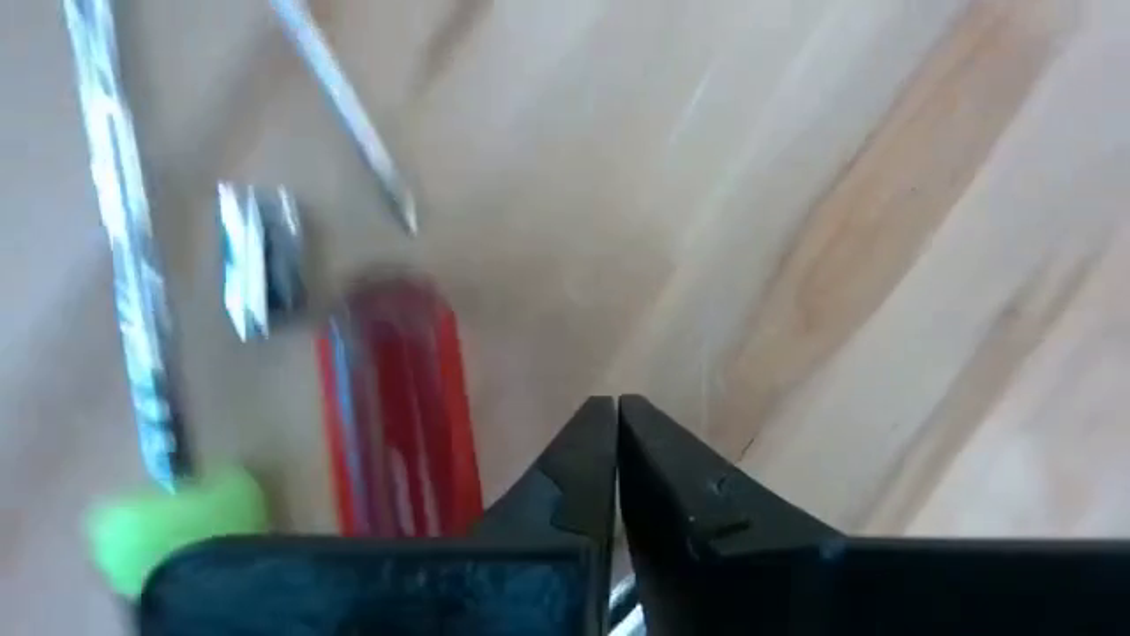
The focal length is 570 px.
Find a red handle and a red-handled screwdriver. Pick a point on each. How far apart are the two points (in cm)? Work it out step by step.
Red handle: at (463, 463), depth ~ 10.8 cm
Red-handled screwdriver: at (398, 416), depth ~ 10.1 cm
Difference in the image plane ~ 1.4 cm
Depth difference = 10.8 - 10.1 = 0.7 cm
Straight-line distance = sqrt(difference in the image plane**2 + depth difference**2) = sqrt(1.4**2 + 0.7**2) = 1.6 cm
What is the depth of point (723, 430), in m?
0.127
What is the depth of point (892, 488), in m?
0.139
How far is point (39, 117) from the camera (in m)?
0.093
